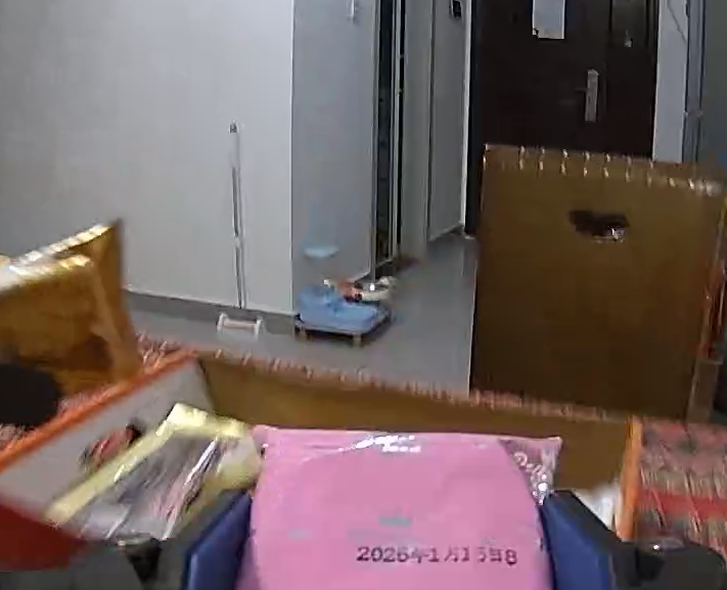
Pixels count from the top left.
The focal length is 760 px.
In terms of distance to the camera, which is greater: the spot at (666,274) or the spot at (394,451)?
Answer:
spot at (666,274)
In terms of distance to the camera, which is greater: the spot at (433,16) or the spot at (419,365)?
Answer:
spot at (433,16)
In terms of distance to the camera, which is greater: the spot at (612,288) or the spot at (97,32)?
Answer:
spot at (97,32)
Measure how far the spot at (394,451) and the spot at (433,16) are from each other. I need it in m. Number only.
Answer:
4.36
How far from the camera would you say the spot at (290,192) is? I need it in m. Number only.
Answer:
2.95
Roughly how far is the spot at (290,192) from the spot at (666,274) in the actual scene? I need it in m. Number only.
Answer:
2.02
